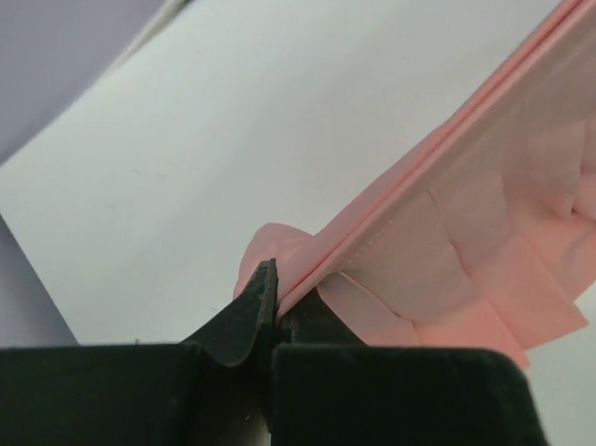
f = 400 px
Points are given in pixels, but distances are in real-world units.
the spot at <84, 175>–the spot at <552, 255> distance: 0.490m.
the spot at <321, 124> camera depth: 0.423m.
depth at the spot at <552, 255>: 0.342m.
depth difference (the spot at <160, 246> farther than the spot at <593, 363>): 0.087m.
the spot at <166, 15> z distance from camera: 0.471m.
